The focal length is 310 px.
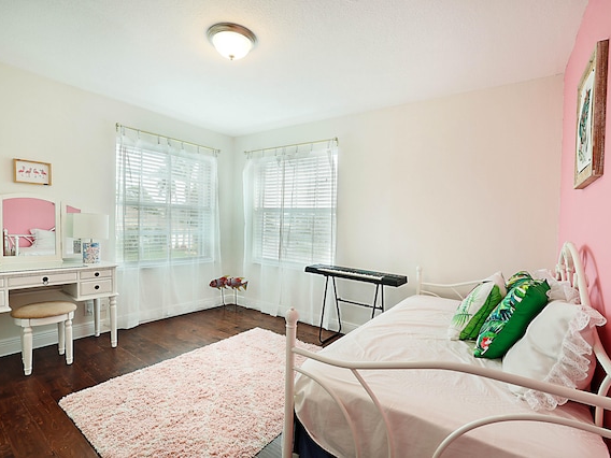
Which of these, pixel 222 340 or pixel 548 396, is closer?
pixel 548 396

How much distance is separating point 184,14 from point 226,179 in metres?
2.84

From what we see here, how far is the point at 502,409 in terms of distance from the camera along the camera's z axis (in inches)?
44.2

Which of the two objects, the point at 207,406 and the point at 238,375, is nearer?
the point at 207,406

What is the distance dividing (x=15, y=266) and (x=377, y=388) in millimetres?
3159

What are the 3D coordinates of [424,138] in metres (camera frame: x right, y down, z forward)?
(1.16, -0.89, 3.11)

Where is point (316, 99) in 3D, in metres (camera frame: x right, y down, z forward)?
(0.11, -1.33, 3.21)

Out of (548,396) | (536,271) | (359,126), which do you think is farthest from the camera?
(359,126)

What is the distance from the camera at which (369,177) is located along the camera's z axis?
347cm

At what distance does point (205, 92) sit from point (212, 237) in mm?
2001

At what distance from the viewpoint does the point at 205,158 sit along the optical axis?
4256 mm

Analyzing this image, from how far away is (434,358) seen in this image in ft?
5.13

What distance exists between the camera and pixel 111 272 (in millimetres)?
2979

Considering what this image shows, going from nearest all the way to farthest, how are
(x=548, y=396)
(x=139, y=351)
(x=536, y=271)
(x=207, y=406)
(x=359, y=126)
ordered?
(x=548, y=396)
(x=207, y=406)
(x=536, y=271)
(x=139, y=351)
(x=359, y=126)

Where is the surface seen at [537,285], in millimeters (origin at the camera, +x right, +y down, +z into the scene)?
(1094, 267, 1518)

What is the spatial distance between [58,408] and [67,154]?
2.30 m

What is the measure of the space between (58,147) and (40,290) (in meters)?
1.38

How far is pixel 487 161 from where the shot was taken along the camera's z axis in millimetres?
2800

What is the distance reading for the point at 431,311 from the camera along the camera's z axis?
91.6 inches

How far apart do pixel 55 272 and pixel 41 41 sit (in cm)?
179

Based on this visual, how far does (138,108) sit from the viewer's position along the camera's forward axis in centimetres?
354

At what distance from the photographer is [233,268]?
15.6ft

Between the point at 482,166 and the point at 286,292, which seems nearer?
the point at 482,166
